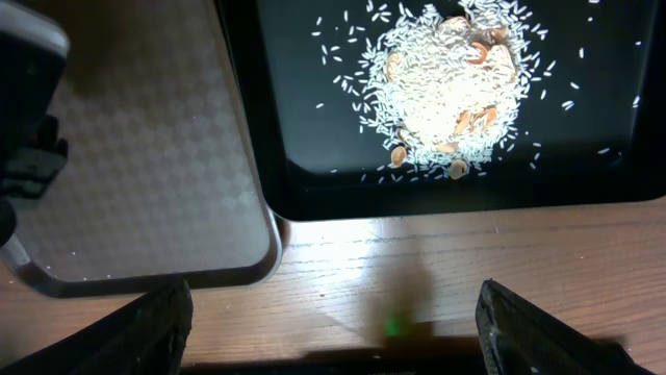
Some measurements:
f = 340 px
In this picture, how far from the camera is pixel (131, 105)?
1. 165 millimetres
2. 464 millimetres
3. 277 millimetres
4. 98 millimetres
3.
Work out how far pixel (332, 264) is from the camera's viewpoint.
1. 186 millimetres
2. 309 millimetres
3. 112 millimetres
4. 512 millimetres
2.
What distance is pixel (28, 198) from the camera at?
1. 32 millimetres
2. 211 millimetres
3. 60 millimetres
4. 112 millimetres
2.
